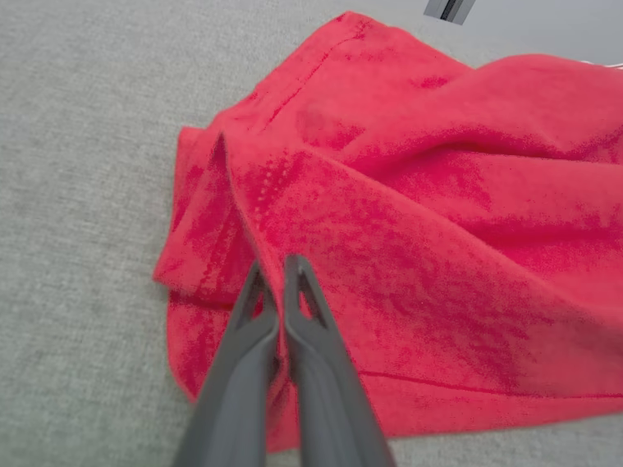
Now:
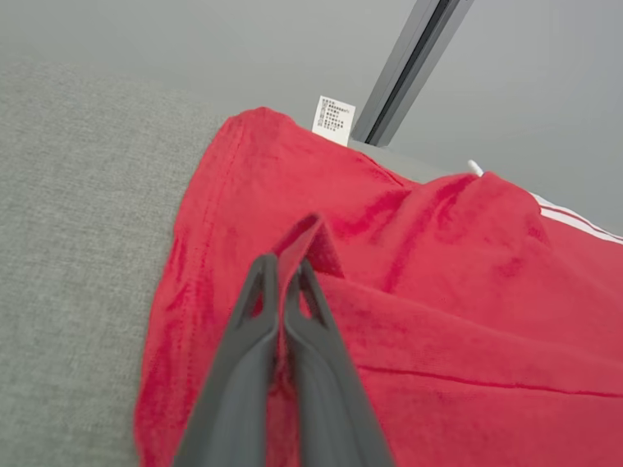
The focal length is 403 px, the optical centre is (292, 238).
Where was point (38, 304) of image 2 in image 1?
[204, 53]
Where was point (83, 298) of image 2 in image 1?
[230, 54]
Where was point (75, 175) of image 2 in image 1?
[206, 1]
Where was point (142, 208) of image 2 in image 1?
[256, 19]
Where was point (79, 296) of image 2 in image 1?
[227, 53]
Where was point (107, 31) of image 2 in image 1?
out of view
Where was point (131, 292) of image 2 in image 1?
[259, 55]
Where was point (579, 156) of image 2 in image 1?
out of view
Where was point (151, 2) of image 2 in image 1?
out of view
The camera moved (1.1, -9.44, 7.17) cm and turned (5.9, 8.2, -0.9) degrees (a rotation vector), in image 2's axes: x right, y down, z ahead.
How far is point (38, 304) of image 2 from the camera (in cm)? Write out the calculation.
In image 1: (204, 53)
Lens distortion: small
Corrected for the turn = (204, 53) rotated by (-5.9, -8.2, 0.9) degrees = (149, 93)
Disparity in y = 93 - 304 = -211 px
Pixels from centre = 93 - 238 = -145 px
Depth = (focal length × move down - pixels from centre × move ahead) / disparity = (403 × (-9.44) - (-145) × 7.17) / (-211) = (-3804.32 - (-1039.65)) / (-211) = -2764.67 / (-211) = 13.1 cm
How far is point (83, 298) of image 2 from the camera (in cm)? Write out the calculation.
In image 1: (230, 54)
Lens distortion: small
Corrected for the turn = (230, 54) rotated by (-5.9, -8.2, 0.9) degrees = (176, 96)
Disparity in y = 96 - 298 = -202 px
Pixels from centre = 96 - 238 = -142 px
Depth = (focal length × move down - pixels from centre × move ahead) / disparity = (403 × (-9.44) - (-142) × 7.17) / (-202) = (-3804.32 - (-1018.14)) / (-202) = -2786.18 / (-202) = 13.8 cm
